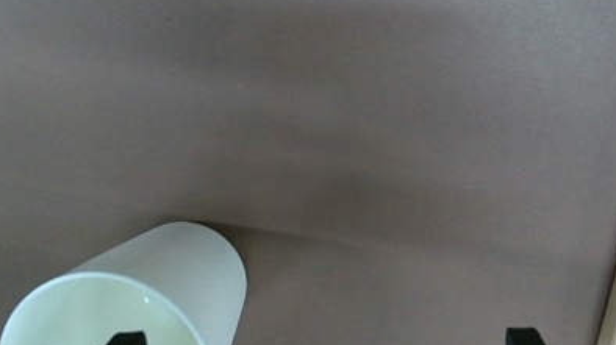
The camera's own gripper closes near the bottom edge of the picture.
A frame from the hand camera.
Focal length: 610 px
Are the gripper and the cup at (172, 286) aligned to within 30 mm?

no

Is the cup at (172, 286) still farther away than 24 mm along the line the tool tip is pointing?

yes

